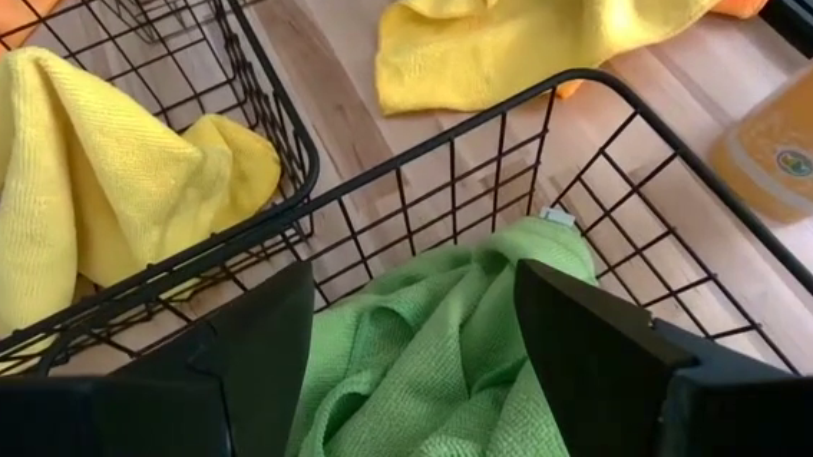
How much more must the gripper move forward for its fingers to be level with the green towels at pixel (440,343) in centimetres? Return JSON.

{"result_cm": 7.0}

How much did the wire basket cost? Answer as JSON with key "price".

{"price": "can't tell from the photo"}

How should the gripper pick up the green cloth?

Pinch a raised fold and lift.

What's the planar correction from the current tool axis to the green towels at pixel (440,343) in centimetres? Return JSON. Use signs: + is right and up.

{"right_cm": 1.6, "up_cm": -7.2}

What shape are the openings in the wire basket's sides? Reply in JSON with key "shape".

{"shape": "rectangular"}

